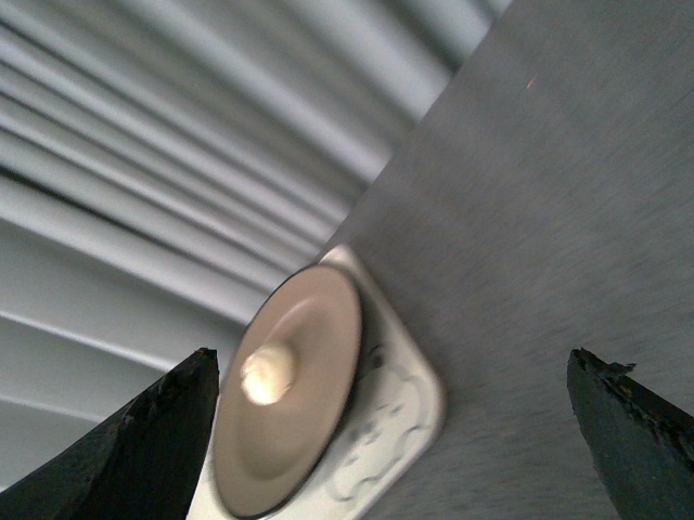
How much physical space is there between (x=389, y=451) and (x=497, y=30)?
1.473 feet

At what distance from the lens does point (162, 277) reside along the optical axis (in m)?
0.52

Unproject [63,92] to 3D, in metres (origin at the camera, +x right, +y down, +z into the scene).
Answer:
(-0.268, -0.163, 0.403)

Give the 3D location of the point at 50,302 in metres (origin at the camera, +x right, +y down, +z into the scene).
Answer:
(-0.349, 0.044, 0.502)

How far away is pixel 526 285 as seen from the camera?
29.3 cm

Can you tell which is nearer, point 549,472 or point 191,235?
point 549,472

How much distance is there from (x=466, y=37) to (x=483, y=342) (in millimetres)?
372

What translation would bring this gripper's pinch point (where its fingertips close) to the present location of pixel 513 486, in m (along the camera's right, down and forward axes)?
(0.084, 0.101, 0.138)

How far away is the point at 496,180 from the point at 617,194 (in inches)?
4.35

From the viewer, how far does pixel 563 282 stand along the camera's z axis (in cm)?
27.3

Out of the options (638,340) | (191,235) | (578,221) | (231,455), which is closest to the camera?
(638,340)

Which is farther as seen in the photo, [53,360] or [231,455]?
[53,360]

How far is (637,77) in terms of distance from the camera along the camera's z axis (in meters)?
0.30

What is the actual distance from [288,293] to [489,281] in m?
0.23

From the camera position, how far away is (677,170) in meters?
0.25

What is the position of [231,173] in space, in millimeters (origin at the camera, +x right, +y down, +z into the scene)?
(-127, -100, 471)

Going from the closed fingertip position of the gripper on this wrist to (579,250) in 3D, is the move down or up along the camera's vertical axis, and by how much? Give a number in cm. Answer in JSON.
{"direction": "up", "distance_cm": 3.2}

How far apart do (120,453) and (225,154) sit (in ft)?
1.42

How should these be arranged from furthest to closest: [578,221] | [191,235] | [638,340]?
[191,235], [578,221], [638,340]

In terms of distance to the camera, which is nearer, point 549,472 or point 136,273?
point 549,472

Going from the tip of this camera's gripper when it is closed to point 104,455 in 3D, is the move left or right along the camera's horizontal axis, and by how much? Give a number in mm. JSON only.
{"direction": "left", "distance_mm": 45}

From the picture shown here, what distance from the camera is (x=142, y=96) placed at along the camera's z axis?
0.42 meters

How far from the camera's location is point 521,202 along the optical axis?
33.3cm

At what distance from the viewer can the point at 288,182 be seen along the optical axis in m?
0.50

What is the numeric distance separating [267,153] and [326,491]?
1.135 ft

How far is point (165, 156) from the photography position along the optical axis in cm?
45.1

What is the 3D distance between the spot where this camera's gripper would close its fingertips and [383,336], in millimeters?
284
